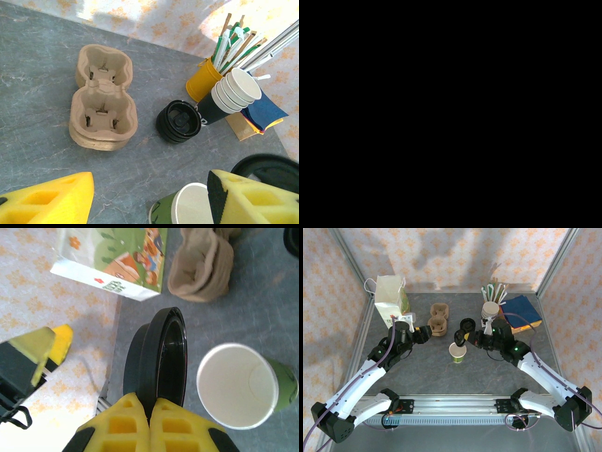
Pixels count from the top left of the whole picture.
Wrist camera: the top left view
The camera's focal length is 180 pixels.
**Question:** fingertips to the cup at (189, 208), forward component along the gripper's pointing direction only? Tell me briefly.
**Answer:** Approximately 11.6 centimeters.

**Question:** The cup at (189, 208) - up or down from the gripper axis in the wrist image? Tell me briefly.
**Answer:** Down in the wrist-cam view.

